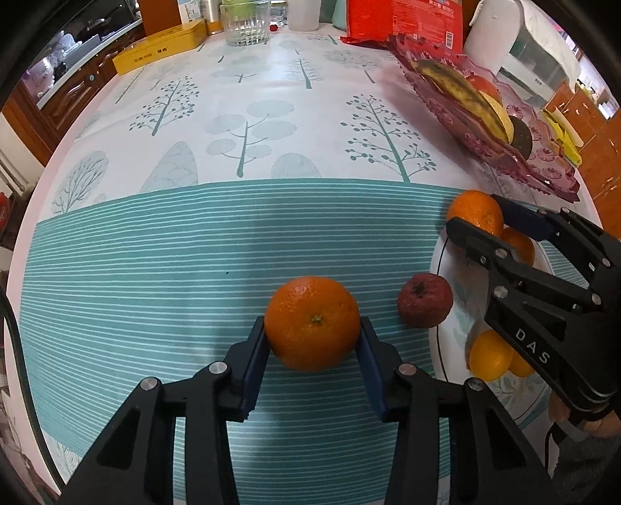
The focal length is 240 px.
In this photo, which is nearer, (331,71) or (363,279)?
(363,279)

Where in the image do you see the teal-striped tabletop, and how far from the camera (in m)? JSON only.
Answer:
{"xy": [155, 272], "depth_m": 0.132}

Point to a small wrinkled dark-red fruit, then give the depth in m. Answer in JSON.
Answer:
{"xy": [425, 299], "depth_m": 0.113}

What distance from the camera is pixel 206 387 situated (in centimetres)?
6.4

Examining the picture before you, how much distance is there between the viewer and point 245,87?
0.659 feet

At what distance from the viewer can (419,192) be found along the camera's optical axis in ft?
0.549

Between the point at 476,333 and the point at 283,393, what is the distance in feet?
0.443

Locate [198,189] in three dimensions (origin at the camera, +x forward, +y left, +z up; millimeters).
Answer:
(154, 80, 53)

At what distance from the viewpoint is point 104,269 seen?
0.129 metres

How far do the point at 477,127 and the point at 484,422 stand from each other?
0.555 ft

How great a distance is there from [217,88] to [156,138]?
0.093 metres

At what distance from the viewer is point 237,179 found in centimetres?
15.9

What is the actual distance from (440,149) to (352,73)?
153 millimetres

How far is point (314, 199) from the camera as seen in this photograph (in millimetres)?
157

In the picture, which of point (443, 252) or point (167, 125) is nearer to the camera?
point (443, 252)

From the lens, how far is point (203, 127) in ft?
0.578

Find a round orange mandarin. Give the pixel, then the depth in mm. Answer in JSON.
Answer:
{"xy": [313, 323], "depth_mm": 95}

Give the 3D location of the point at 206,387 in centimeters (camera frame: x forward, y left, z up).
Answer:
(6.4, 3.3, -4.0)

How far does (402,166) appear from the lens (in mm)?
175

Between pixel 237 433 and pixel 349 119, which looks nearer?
pixel 237 433
